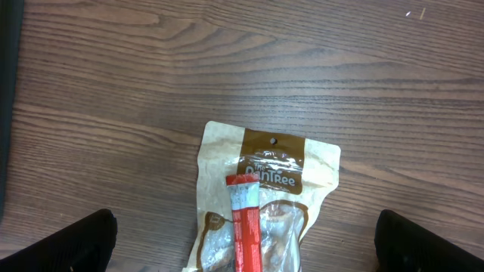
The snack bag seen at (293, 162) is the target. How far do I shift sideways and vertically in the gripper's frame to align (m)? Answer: Right: 0.054 meters, down: 0.068 meters.
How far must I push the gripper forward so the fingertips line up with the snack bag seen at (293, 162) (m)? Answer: About 0.154 meters.
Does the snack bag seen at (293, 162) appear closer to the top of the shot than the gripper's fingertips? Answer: Yes.
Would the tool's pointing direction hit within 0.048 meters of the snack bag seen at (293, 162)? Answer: No
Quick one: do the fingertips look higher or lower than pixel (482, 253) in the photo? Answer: Higher.
